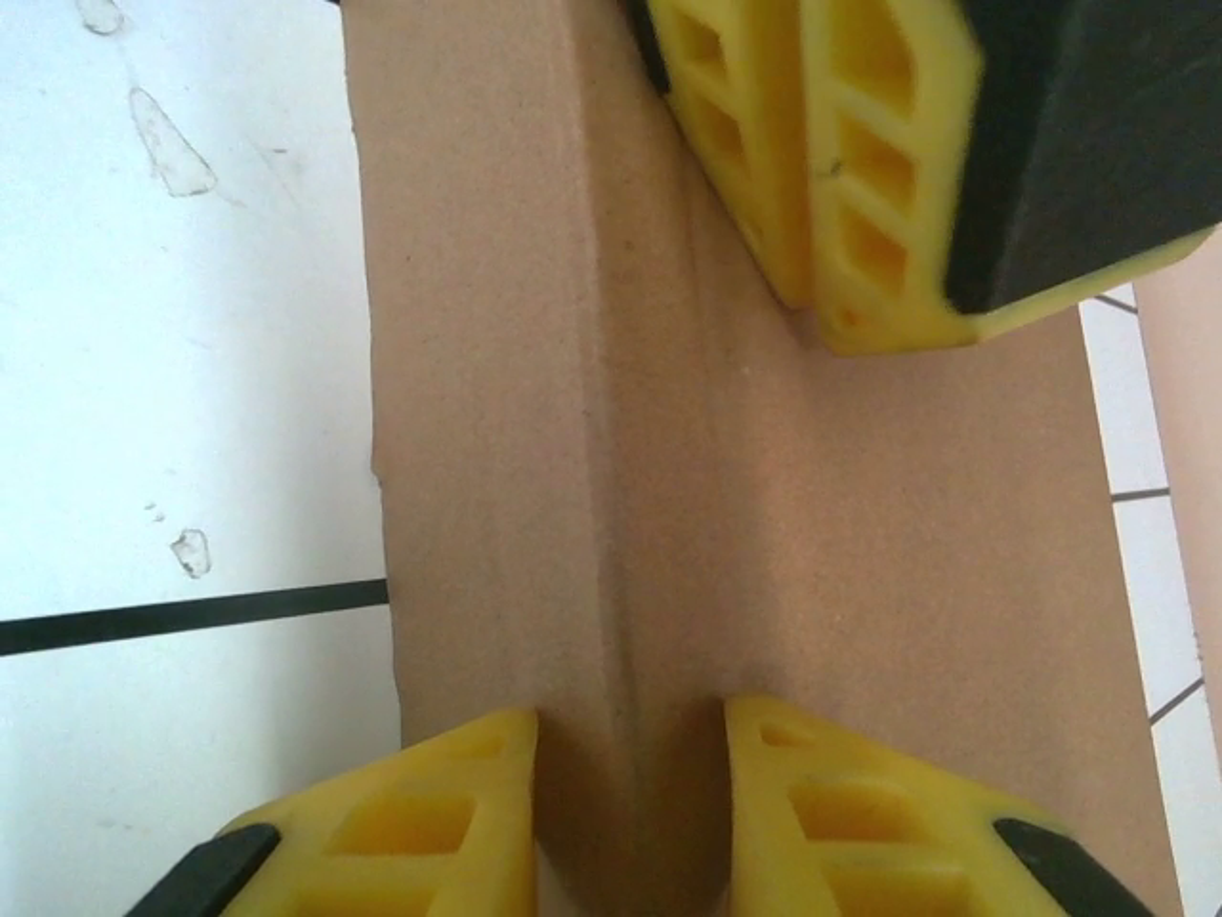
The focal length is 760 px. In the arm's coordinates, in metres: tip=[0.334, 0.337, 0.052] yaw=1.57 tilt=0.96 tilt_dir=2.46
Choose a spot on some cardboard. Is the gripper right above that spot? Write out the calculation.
Cardboard: at (898, 556)
Spot straight below the gripper: (627, 744)
Gap right in the picture ≈ 0.051 m
Gap up in the picture ≈ 0.025 m
Picture right, in the arm's axes = (cos(yaw), sin(yaw)) = (cos(1.57), sin(1.57)) = (0.001, 1.000)
Picture up, in the arm's axes = (-sin(yaw), cos(yaw)) = (-1.000, 0.001)
Move = gap right × picture right + gap up × picture up = 0.051 × (0.001, 1.000) + 0.025 × (-1.000, 0.001) = (-0.025, 0.051) m
Target = tip + move = (0.334, 0.337) + (-0.025, 0.051) = (0.309, 0.388) m
Length of the move = √((-0.025)² + 0.051²) = 0.057 m
Lined up (within 0.02 m)? 0.057 ≥ 0.02, so no
